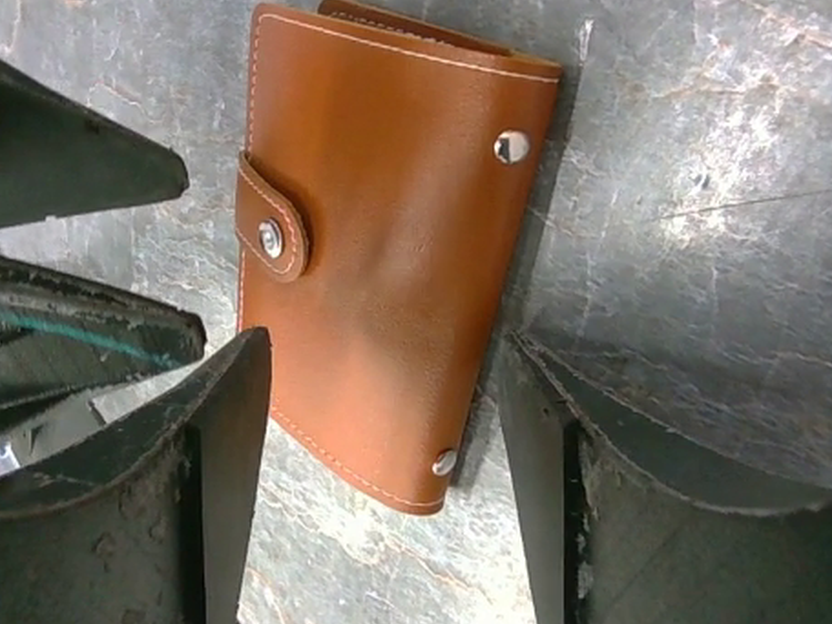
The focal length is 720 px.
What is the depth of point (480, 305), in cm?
14.7
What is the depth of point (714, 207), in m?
0.119
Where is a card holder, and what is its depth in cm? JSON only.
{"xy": [398, 126], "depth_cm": 14.2}
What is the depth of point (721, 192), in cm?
11.7
